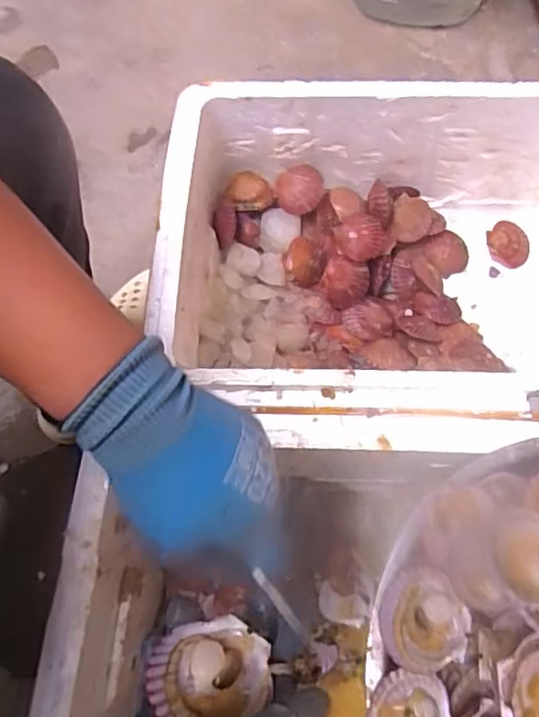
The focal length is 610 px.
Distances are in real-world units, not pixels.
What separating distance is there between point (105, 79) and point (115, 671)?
0.902 meters

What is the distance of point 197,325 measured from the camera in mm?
707

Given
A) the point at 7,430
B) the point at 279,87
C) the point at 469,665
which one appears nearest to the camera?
the point at 469,665

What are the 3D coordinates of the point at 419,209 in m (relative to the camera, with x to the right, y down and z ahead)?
(0.214, -0.215, 0.816)

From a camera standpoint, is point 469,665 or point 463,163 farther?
point 463,163

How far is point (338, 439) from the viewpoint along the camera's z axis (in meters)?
0.565

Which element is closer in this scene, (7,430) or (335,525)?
(335,525)

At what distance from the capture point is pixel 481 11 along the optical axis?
105.7 centimetres

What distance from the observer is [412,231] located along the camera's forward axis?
806 mm

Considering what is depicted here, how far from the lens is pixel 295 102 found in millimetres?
687

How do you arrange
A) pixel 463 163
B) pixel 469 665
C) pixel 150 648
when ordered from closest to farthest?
pixel 150 648, pixel 469 665, pixel 463 163

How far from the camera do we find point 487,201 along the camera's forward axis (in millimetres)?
848

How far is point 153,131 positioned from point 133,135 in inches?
1.33

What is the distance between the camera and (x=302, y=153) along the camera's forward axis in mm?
785

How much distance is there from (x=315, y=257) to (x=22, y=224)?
1.658ft

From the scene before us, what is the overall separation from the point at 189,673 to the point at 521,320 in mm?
667

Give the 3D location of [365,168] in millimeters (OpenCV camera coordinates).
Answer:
(136, -270, 809)

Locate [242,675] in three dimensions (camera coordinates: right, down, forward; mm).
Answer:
(-12, 184, 385)

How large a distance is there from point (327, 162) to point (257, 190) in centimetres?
10.5

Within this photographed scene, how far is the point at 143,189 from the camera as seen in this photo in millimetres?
992

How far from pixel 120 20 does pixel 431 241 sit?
75.5 centimetres

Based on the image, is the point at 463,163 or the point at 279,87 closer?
the point at 279,87

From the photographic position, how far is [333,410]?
1.885 ft
